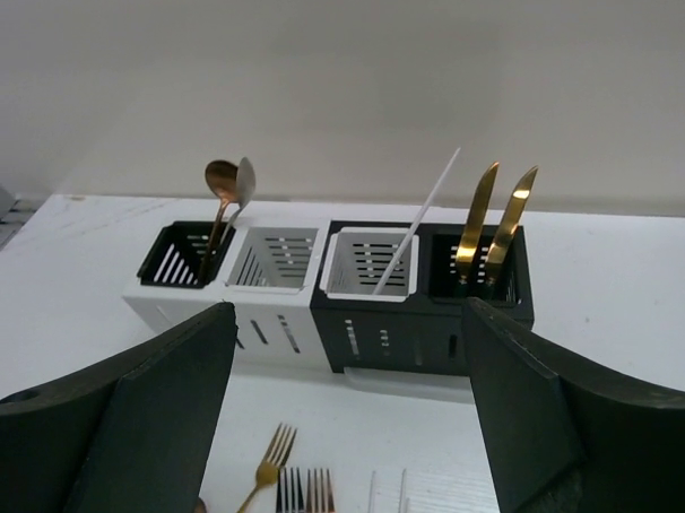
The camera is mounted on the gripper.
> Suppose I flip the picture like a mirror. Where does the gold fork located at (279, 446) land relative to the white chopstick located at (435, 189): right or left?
right
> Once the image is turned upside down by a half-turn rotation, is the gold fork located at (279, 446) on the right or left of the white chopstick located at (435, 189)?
right
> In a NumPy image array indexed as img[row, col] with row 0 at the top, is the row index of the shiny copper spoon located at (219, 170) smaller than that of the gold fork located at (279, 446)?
yes
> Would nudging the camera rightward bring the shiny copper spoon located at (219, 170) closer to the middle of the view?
no
